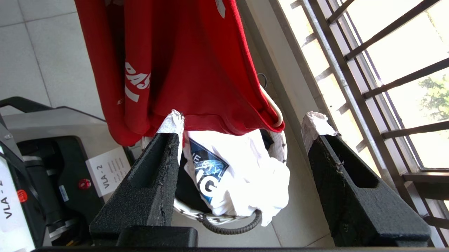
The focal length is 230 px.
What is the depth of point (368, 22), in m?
0.656
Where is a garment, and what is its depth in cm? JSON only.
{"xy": [240, 177], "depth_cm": 54.7}
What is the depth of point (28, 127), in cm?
58.0
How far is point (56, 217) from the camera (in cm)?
47.6
